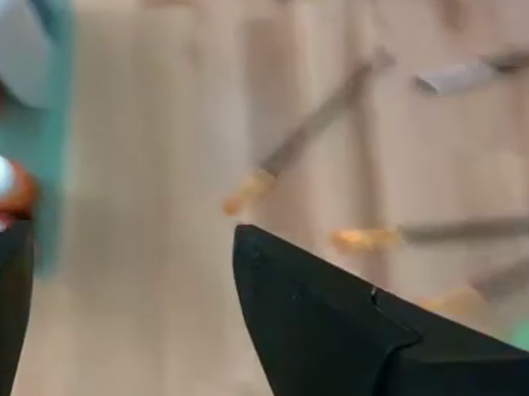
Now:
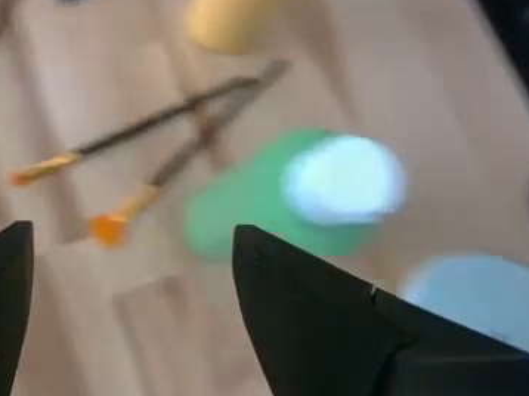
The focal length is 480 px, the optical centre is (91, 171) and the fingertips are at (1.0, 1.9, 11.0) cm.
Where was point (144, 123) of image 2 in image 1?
[482, 228]
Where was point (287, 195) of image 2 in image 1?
out of view
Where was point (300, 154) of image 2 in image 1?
out of view
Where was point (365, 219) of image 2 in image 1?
out of view
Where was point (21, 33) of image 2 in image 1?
[369, 108]
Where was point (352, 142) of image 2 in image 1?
out of view
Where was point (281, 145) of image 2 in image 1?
out of view
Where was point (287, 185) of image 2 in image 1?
out of view
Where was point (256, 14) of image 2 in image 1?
out of view
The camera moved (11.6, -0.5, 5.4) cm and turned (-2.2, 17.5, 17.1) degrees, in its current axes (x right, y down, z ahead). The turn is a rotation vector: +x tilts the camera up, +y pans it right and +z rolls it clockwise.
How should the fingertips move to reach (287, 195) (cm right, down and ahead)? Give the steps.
In image 1: out of view, so can't triangulate
Estimated depth ≈ 17.1 cm
Right of the camera = (x − centre x) × depth ÷ focal length = (287 − 91) × 17.1 ÷ 480 = 7.0 cm
Down from the camera = (y − centre y) × depth ÷ focal length = (195 − 171) × 17.1 ÷ 480 = 0.9 cm
Offset = (right, down, depth) − fingertips = (7.0, 0.9, 17.1) − (1.0, 1.9, 11.0) = (6.0, -1.0, 6.1) cm
Would closing now pinch that exact spot? no
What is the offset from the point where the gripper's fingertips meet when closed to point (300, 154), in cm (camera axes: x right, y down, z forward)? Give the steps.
In image 1: out of view, so can't triangulate
Estimated depth ≈ 17.4 cm
Right of the camera = (x − centre x) × depth ÷ focal length = (300 − 91) × 17.4 ÷ 480 = 7.6 cm
Down from the camera = (y − centre y) × depth ÷ focal length = (154 − 171) × 17.4 ÷ 480 = -0.6 cm
Offset = (right, down, depth) − fingertips = (7.6, -0.6, 17.4) − (1.0, 1.9, 11.0) = (6.6, -2.5, 6.4) cm
Would closing now pinch that exact spot? no
